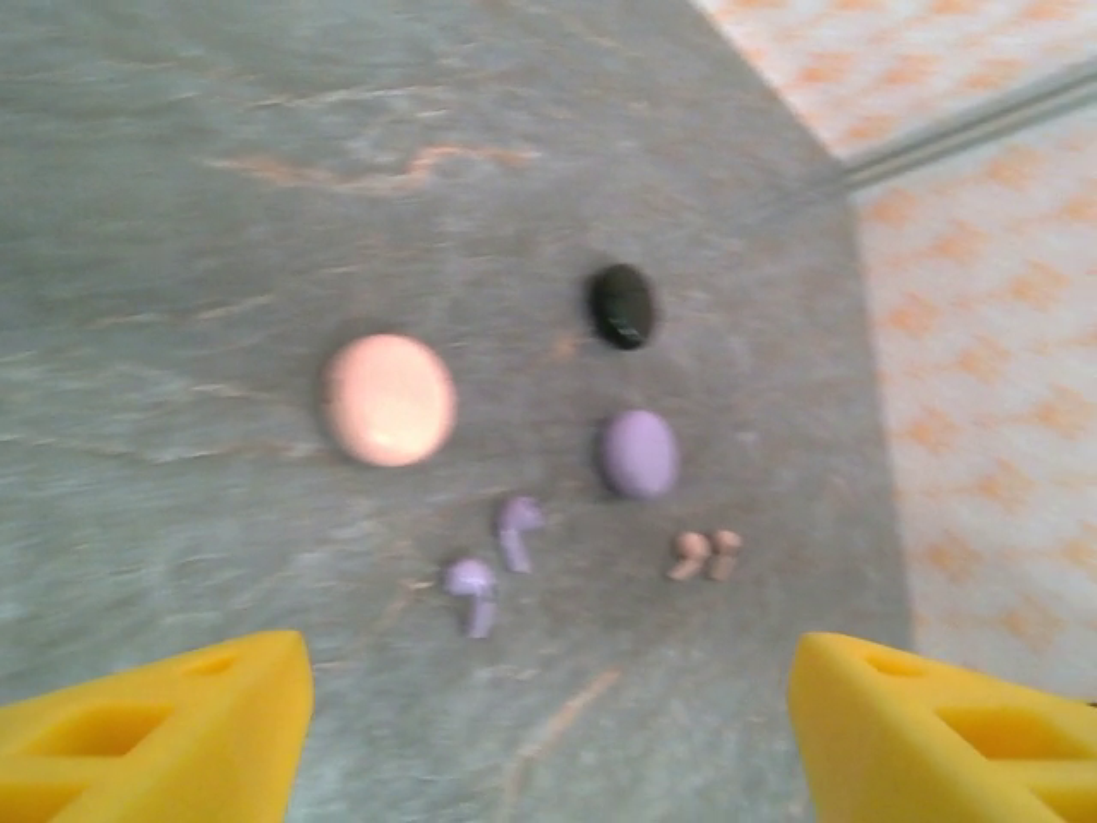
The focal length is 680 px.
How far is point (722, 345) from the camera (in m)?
0.487
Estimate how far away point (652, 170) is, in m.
0.456
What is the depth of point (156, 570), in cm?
19.6
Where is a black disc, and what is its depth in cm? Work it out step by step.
Location: (621, 304)
Edge pixels: (622, 264), (622, 348)
Apparent size = 348 − 264 = 84 px
True size ≈ 4.6 cm
Depth = focal length × true size / apparent size = 680 × 4.6 / 84 = 37.2 cm
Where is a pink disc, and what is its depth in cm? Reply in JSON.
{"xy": [389, 398], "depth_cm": 24.3}
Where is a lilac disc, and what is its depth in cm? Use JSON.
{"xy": [638, 453], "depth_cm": 35.2}
